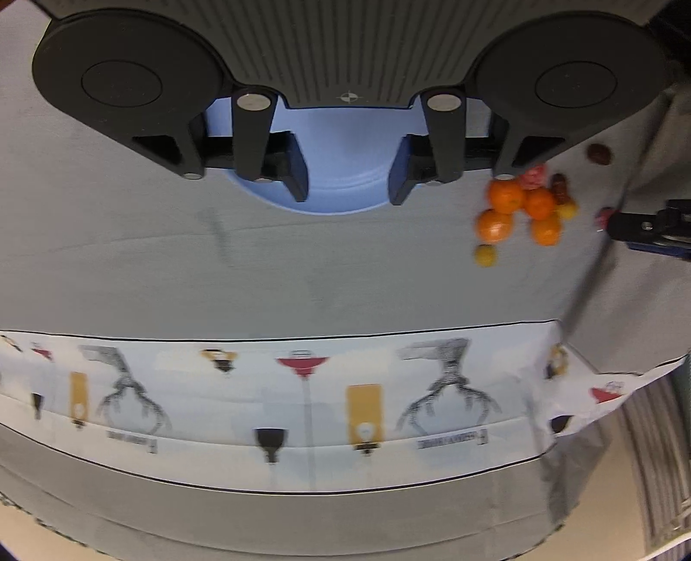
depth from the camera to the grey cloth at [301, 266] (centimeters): 35.8
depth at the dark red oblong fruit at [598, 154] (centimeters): 23.7
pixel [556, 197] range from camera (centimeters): 28.2
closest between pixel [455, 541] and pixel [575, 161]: pixel [575, 161]
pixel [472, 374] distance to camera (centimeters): 55.3
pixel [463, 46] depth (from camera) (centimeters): 4.1
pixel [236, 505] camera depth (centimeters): 44.4
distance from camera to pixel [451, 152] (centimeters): 7.7
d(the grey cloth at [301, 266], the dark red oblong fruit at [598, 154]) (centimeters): 34.7
